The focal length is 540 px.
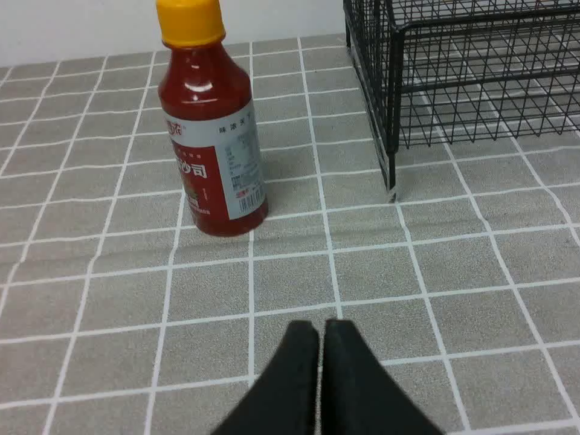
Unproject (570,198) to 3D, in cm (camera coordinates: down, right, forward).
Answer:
(-1.2, 17.9, 34.5)

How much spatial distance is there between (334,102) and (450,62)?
0.386 feet

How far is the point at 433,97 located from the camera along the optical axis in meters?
0.429

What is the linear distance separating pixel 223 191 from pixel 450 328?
0.145m

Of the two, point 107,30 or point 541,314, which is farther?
point 107,30

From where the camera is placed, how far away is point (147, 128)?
0.444 metres

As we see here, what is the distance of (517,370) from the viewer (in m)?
0.257

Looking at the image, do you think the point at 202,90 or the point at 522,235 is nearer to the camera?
the point at 202,90

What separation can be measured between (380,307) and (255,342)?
69 mm

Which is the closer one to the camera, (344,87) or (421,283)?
(421,283)

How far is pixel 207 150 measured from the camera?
0.955 ft

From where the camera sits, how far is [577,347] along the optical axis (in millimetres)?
264

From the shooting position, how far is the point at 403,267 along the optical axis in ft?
1.019

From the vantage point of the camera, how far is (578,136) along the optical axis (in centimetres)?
39.5

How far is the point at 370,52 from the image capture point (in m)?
0.390

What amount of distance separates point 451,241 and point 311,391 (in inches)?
10.07

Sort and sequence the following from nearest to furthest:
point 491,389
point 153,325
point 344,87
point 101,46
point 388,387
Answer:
point 388,387 < point 491,389 < point 153,325 < point 344,87 < point 101,46

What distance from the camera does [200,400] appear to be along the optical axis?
25.8 centimetres

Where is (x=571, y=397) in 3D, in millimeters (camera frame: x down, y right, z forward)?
(82, 128, 244)

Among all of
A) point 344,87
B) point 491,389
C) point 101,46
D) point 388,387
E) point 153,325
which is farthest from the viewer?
point 101,46

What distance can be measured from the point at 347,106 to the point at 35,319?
0.279 m

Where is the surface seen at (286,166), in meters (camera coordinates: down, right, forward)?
(-0.037, -0.002, 0.392)

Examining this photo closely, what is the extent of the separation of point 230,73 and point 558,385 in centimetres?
21.8
